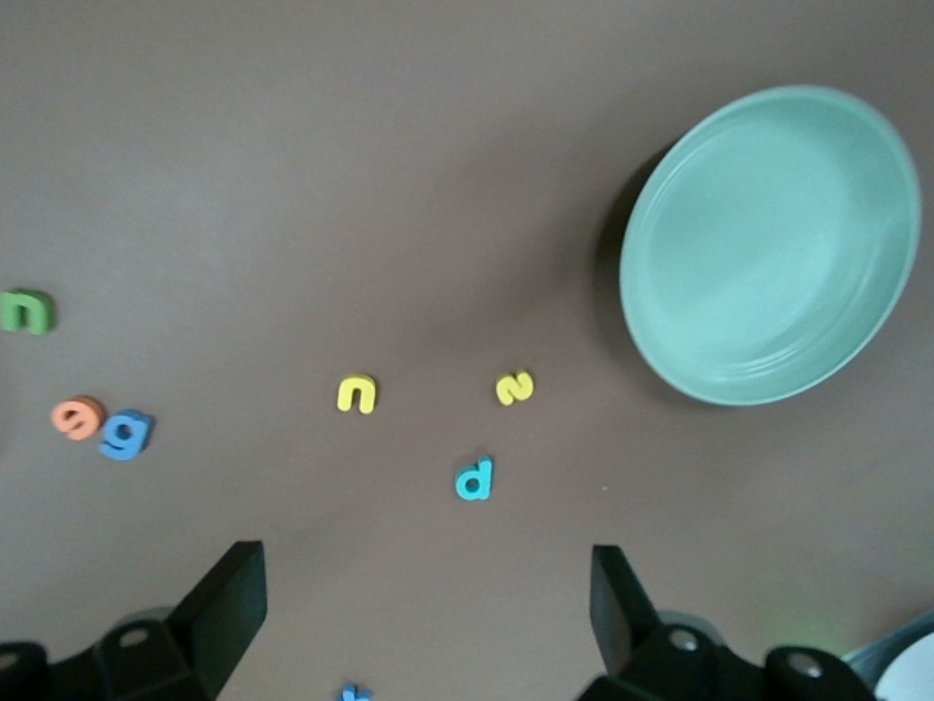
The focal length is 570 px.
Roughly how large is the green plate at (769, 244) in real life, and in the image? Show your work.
Actual span ≈ 19.8 cm
Opposite edges: (650, 365), (889, 126)
Span in pixels = √((889 − 650)² + (365 − 126)²) = 338 px
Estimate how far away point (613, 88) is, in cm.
33.5
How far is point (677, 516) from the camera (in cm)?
43.9
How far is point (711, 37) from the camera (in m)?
0.33
